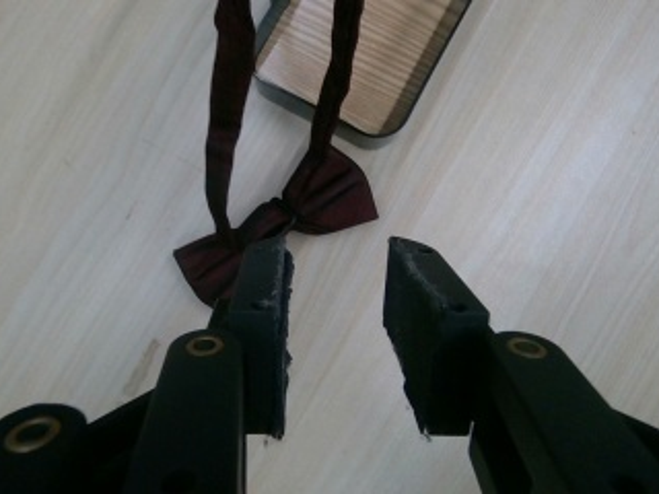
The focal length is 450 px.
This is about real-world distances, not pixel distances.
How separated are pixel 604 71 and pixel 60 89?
1.107ft

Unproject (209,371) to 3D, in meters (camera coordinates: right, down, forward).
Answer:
(-0.018, 0.018, 0.064)

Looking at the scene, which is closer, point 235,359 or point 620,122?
point 235,359

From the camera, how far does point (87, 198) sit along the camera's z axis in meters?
0.27

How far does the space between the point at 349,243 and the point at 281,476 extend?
147 mm

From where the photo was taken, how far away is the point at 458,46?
28.0 cm

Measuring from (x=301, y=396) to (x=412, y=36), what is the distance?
8.90 inches

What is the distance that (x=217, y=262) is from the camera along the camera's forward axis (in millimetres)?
257

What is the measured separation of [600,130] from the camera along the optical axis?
0.924ft

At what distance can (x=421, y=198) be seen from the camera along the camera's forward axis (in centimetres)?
27.6

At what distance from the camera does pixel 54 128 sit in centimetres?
26.9

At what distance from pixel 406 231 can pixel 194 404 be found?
0.23m

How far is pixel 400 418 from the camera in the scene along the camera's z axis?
27.1 centimetres

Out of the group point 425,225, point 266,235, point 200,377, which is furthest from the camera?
point 425,225

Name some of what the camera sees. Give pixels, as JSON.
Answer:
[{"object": "dark maroon bow tie", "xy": [316, 202]}]

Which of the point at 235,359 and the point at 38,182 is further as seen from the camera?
the point at 38,182

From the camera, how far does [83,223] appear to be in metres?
0.27

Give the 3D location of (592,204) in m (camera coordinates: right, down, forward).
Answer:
(0.158, -0.025, 0.280)
